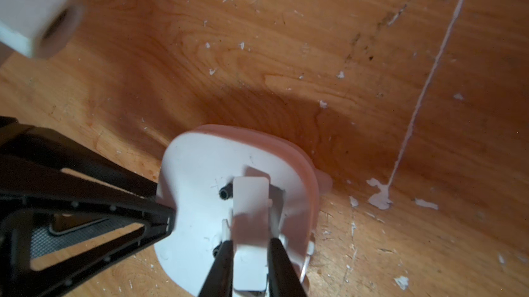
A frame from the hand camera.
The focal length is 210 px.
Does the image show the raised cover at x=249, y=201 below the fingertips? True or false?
False
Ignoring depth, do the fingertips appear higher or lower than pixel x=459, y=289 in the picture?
Higher
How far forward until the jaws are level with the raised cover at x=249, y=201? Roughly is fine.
1 cm
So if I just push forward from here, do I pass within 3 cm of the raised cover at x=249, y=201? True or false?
True
